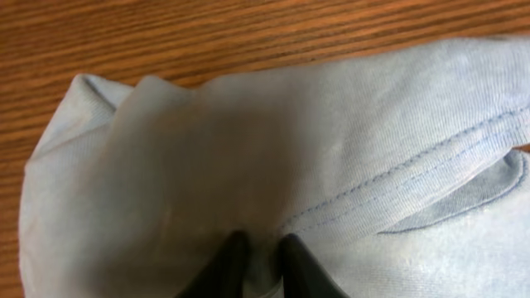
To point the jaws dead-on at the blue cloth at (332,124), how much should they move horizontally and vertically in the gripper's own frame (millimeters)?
It's 23 millimeters to the right and 40 millimeters up.
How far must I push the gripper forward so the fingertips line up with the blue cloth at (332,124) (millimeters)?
15 millimeters more.
